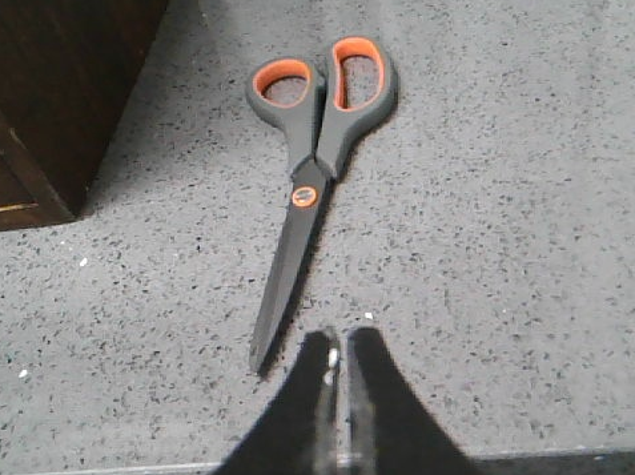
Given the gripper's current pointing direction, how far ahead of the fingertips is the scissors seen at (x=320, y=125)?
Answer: 210 mm
